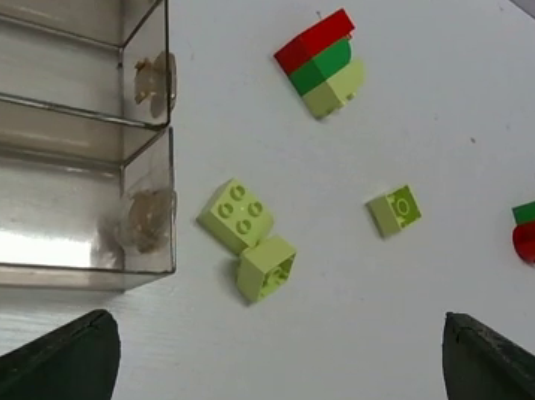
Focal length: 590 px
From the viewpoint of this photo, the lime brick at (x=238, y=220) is 38.0 cm away.
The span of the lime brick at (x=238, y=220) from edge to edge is 4.2 cm.
